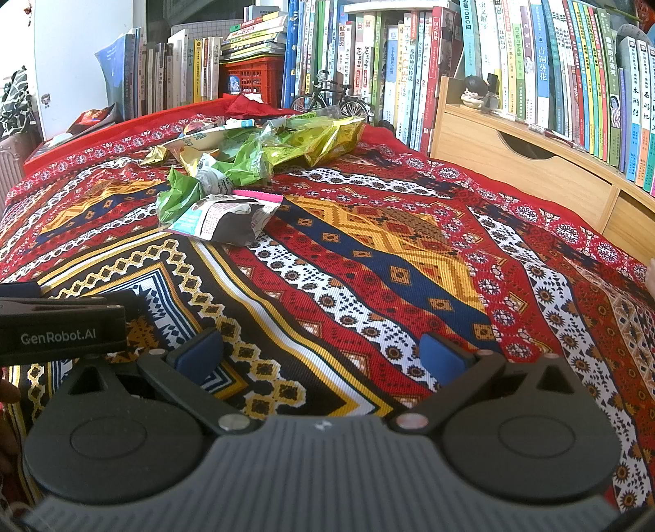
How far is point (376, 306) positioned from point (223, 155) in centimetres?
27.3

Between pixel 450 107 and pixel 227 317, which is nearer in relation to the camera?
pixel 227 317

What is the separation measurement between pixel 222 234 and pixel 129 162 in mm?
296

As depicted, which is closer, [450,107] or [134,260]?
[134,260]

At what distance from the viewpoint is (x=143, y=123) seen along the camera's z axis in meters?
0.483

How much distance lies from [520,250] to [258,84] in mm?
605

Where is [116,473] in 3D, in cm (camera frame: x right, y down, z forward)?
(-3.6, 3.6, 3.3)

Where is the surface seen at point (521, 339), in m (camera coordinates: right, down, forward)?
(0.115, 0.046, 0.147)

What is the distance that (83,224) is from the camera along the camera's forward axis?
23.5 centimetres

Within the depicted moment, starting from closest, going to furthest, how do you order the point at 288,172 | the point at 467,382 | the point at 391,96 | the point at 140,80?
the point at 467,382
the point at 288,172
the point at 391,96
the point at 140,80

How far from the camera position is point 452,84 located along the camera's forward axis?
327mm

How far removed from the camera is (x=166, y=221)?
21.5 centimetres

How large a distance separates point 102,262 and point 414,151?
0.404 metres

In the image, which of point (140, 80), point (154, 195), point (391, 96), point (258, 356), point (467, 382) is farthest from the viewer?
point (140, 80)

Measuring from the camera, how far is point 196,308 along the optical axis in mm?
163

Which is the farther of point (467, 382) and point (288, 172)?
point (288, 172)

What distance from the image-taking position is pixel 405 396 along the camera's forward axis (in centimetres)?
12.7

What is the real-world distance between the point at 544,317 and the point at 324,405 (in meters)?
0.153

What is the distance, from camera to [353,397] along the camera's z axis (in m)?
0.126

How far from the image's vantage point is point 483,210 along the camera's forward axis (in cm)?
27.3

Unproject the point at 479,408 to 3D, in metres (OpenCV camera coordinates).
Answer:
(0.034, 0.032, 0.054)

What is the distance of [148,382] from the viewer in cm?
7.0

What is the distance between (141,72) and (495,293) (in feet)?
2.441
